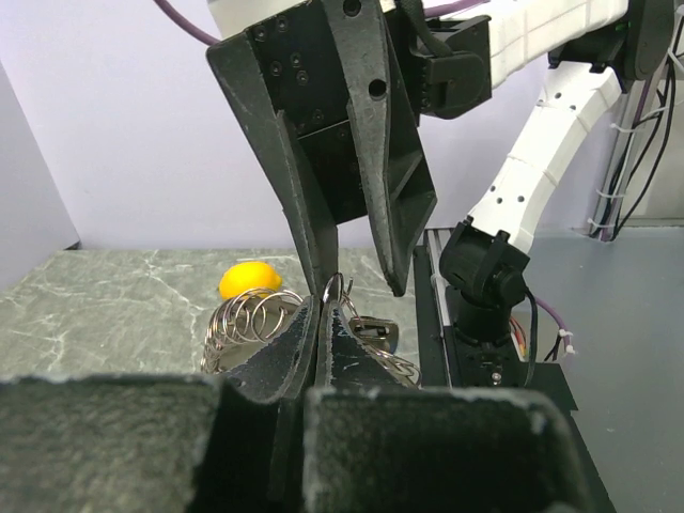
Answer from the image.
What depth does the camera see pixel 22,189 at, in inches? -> About 29.4 inches.
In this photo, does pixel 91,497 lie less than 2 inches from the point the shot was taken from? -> Yes.
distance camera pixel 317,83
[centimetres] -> About 17.9 centimetres.
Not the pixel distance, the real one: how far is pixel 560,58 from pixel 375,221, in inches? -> About 15.2 inches.
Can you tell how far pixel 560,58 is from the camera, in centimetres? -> About 41.5 centimetres.
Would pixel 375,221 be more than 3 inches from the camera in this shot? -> Yes.
